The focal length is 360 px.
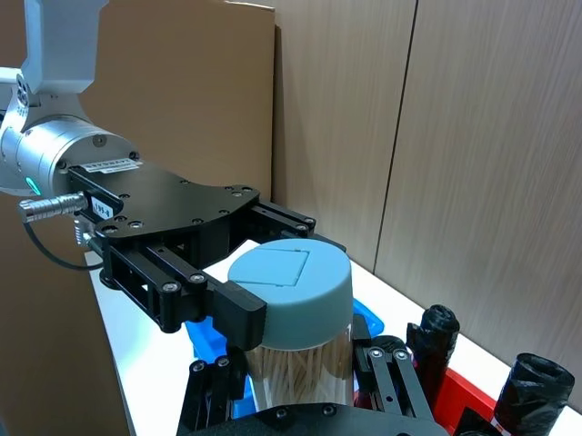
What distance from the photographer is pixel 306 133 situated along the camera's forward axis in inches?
32.26

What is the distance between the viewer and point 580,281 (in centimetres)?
42.9

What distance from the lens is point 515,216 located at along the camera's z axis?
1.568ft

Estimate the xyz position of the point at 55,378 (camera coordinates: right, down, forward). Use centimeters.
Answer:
(-53.3, 36.4, 80.7)

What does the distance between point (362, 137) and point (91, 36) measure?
548 millimetres

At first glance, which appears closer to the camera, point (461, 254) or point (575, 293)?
point (575, 293)

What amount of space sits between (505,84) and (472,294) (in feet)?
1.01

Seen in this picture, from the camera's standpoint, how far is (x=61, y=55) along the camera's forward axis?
0.19m

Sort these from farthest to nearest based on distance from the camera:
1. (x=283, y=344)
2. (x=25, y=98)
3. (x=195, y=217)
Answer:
(x=25, y=98) → (x=195, y=217) → (x=283, y=344)

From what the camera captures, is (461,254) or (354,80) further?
(354,80)

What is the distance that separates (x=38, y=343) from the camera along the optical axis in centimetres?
75.6

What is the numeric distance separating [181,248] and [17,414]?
941 mm

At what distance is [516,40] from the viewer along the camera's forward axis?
435 millimetres

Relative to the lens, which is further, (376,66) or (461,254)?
(376,66)

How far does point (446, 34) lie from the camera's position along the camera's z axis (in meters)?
0.51

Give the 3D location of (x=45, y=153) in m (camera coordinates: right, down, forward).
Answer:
(-0.137, -0.036, 0.200)

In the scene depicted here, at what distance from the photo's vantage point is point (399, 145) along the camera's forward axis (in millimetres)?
614

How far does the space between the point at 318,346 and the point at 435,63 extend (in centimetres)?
53.2

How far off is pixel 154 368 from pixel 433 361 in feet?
1.21

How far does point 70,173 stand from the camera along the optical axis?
7.62 inches

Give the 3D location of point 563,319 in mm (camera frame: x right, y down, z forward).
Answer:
(350, 129, 453)

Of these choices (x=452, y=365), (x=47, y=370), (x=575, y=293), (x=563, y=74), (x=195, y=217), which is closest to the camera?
(x=195, y=217)

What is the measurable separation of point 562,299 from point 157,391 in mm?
534
